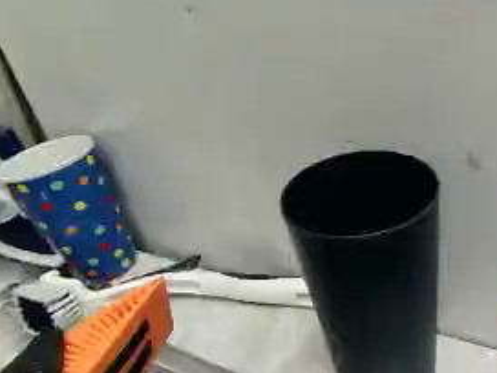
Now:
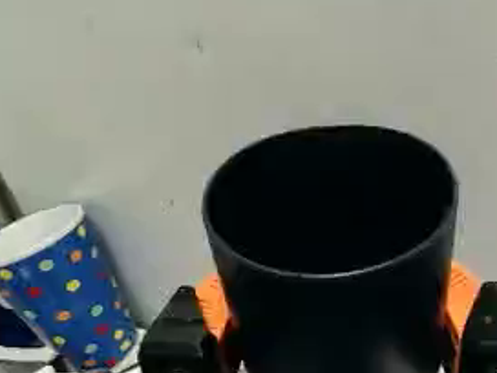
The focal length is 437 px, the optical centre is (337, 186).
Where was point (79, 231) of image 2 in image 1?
[88, 159]
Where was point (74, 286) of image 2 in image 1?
[80, 206]
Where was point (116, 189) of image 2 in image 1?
[122, 126]
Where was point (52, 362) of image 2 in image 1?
[59, 268]
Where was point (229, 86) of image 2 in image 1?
[216, 47]
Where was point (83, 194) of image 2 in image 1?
[95, 127]
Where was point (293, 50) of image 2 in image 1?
[269, 20]
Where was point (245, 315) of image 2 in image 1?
moved
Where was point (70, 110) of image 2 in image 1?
[85, 51]
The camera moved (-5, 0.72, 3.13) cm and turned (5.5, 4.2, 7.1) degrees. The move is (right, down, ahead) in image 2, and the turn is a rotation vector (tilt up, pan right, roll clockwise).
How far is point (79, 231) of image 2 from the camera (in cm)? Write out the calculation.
Same point in image 1: (88, 159)
Lens distortion: small
Corrected for the turn = (88, 159) rotated by (-5.5, -4.2, -7.1) degrees = (44, 235)
Shift in x = 44 - 79 = -35 px
Pixels from centre = 44 - 337 = -293 px
Depth = (focal length * move right - pixels from centre * move ahead) / shift = (437 * (-5) - (-293) * 3.13) / (-35) = (-2185 - (-917.09)) / (-35) = -1267.91 / (-35) = 36.2 cm
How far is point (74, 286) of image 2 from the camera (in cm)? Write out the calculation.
Same point in image 1: (80, 206)
Lens distortion: small
Corrected for the turn = (80, 206) rotated by (-5.5, -4.2, -7.1) degrees = (39, 286)
Shift in x = 39 - 74 = -35 px
Pixels from centre = 39 - 337 = -298 px
Depth = (focal length * move right - pixels from centre * move ahead) / shift = (437 * (-5) - (-298) * 3.13) / (-35) = (-2185 - (-932.74)) / (-35) = -1252.26 / (-35) = 35.8 cm
